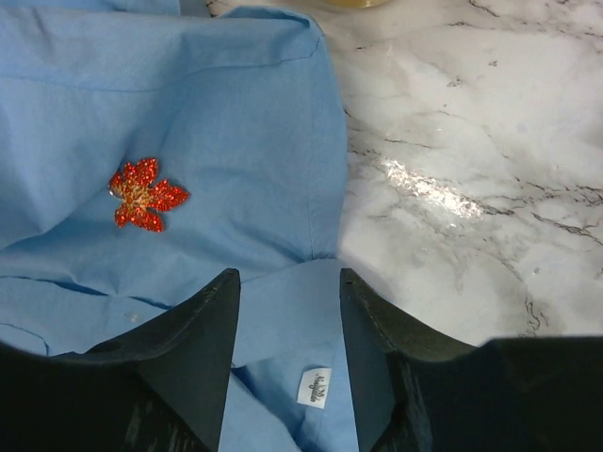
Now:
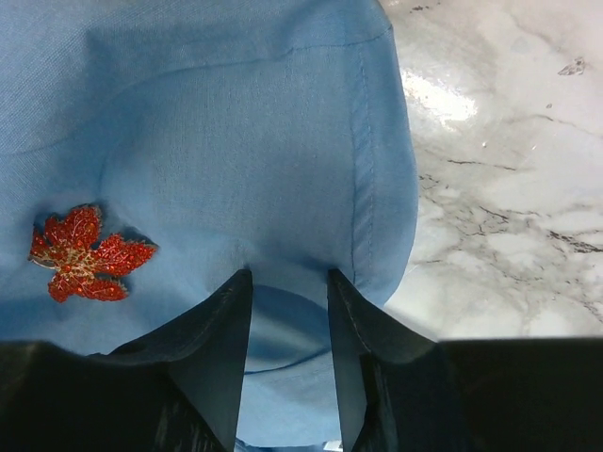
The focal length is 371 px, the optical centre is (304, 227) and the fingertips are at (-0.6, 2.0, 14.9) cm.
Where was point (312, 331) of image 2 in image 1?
[283, 251]
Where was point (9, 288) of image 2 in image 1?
[90, 210]
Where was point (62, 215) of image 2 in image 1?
[135, 163]
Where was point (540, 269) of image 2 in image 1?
[461, 227]
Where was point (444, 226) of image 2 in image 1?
[386, 188]
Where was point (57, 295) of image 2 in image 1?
[119, 220]
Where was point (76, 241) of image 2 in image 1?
[140, 180]
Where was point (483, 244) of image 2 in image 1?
[416, 203]
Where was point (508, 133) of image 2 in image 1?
[422, 122]
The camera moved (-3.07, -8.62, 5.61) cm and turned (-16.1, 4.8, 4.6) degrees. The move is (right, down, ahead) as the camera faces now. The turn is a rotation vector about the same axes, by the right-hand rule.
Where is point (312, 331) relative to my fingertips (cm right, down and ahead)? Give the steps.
Same point in image 1: (283, 251)
Lens distortion: small
With the camera's turn undone = (283, 251) rotated by (16.1, -4.8, -4.6) degrees = (248, 148)
Parallax in y = 148 - 331 = -183 px
Pixels from centre = 148 - 227 = -79 px
Depth = (focal length · move down - pixels from centre · move ahead) / parallax = (371 · (-8.62) - (-79) · 5.61) / (-183) = (-3198.02 - (-443.19)) / (-183) = -2754.83 / (-183) = 15.1 cm
Right of the camera = (x - centre x) · depth / focal length = (312 - 304) · 15.1 / 371 = 0.3 cm
Down from the camera = (y - centre y) · depth / focal length = (331 - 227) · 15.1 / 371 = 4.2 cm
Offset = (right, down, depth) - fingertips = (0.3, 4.2, 15.1) - (-0.6, 2.0, 14.9) = (0.9, 2.2, 0.2) cm
Would the fingertips close on that exact spot? maybe
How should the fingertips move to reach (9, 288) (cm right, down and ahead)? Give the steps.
Same point in image 1: (90, 210)
Lens distortion: small
With the camera's turn undone = (90, 210) rotated by (16.1, -4.8, -4.6) degrees = (29, 118)
Parallax in y = 118 - 288 = -170 px
Pixels from centre = 118 - 227 = -109 px
Depth = (focal length · move down - pixels from centre · move ahead) / parallax = (371 · (-8.62) - (-109) · 5.61) / (-170) = (-3198.02 - (-611.49)) / (-170) = -2586.53 / (-170) = 15.2 cm
Right of the camera = (x - centre x) · depth / focal length = (9 - 304) · 15.2 / 371 = -12.1 cm
Down from the camera = (y - centre y) · depth / focal length = (288 - 227) · 15.2 / 371 = 2.5 cm
Offset = (right, down, depth) - fingertips = (-12.1, 2.5, 15.2) - (-0.6, 2.0, 14.9) = (-11.5, 0.5, 0.3) cm
Would the fingertips close on that exact spot? no
